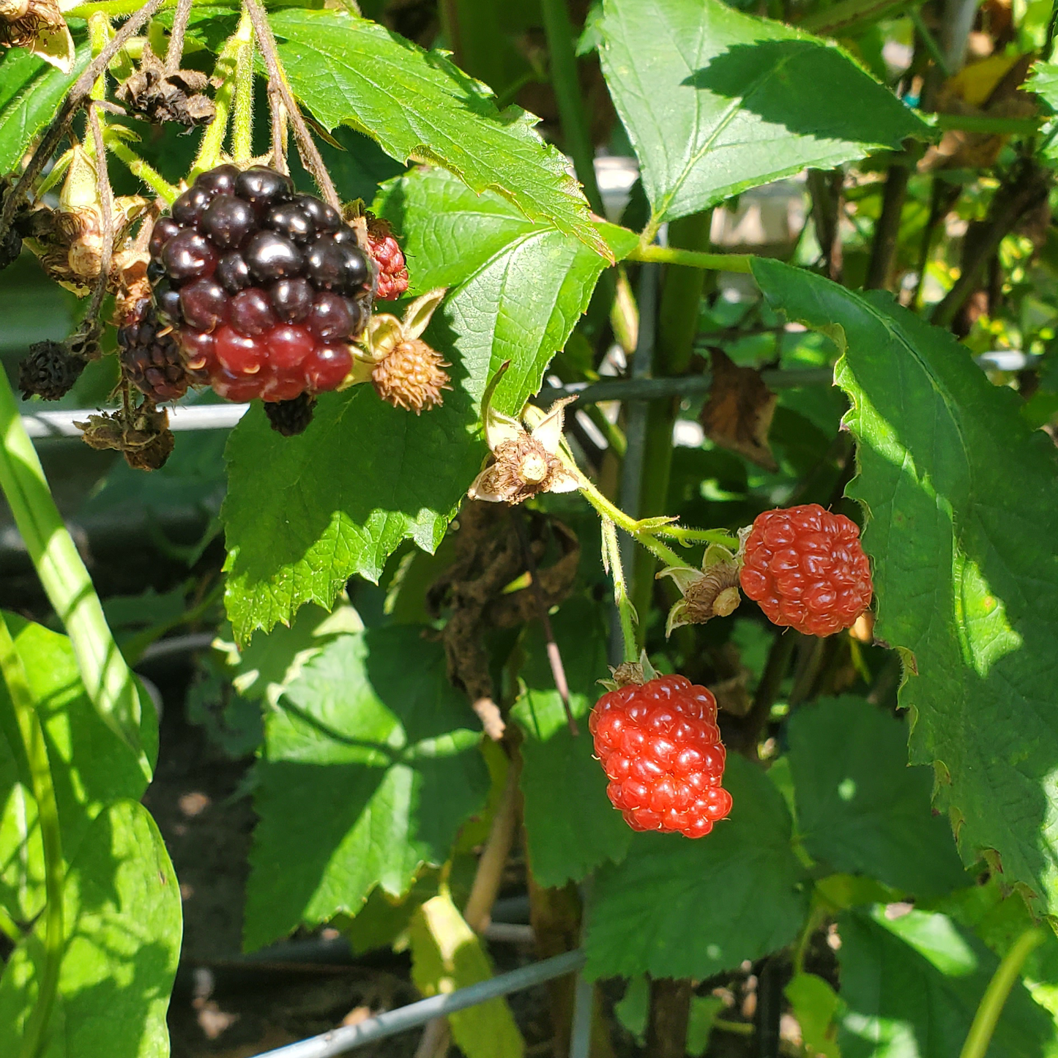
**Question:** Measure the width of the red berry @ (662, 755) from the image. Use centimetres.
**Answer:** My estimate is 1.4 cm.

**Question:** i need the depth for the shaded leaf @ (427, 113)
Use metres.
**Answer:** The depth is 0.157 m.

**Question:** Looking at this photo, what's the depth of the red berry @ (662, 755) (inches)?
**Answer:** I'd estimate 6.7 in.

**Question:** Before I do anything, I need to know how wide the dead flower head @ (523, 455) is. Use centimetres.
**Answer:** I'd estimate 1.1 cm.

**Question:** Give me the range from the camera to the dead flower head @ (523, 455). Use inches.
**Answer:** Depth: 6.5 in.

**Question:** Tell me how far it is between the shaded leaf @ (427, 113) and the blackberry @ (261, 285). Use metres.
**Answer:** Just about 0.038 m.

